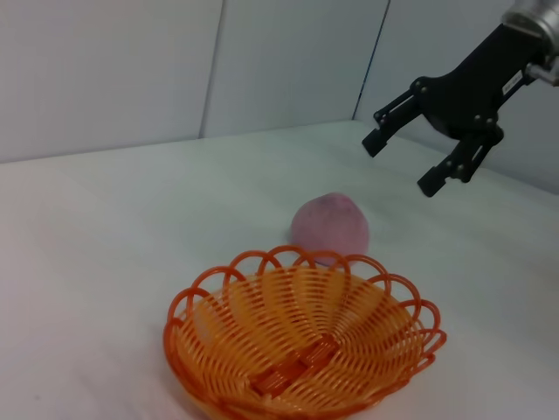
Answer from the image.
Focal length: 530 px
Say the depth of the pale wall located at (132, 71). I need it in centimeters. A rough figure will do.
52 centimetres
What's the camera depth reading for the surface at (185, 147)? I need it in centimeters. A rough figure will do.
61 centimetres
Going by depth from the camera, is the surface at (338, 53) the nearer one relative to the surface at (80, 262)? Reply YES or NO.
NO
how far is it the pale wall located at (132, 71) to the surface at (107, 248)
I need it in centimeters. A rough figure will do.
22 centimetres
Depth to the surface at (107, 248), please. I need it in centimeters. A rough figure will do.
38 centimetres
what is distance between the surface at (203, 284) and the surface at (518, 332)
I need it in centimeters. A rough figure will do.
24 centimetres
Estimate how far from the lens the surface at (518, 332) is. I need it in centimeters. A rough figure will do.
40 centimetres
